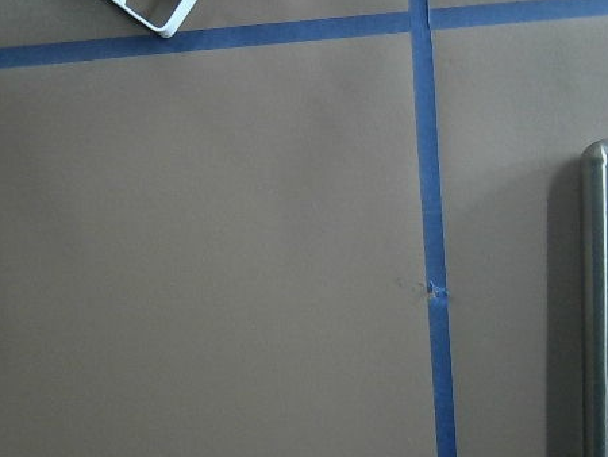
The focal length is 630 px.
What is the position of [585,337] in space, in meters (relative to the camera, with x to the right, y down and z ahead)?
(0.140, 0.054, 0.312)

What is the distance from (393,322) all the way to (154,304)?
12.2 cm

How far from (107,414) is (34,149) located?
140mm

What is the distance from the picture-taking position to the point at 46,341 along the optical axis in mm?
320

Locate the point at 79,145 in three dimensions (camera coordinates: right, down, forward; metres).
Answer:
(-0.112, -0.041, 0.314)

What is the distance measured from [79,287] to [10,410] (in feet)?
0.247

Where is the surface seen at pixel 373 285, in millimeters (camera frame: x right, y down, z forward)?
(35, 29, 318)

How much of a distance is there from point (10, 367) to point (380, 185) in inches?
8.32

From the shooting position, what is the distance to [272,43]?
1.017 feet

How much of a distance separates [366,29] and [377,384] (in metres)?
0.178

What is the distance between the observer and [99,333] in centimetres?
32.0

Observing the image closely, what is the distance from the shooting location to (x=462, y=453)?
32.4cm

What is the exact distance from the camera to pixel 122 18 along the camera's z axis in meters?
0.309

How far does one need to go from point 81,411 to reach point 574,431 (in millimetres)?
256

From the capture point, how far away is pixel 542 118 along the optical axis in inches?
12.26

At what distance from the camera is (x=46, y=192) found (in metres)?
0.315

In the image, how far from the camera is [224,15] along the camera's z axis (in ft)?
1.013

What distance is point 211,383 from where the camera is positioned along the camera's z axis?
12.66 inches
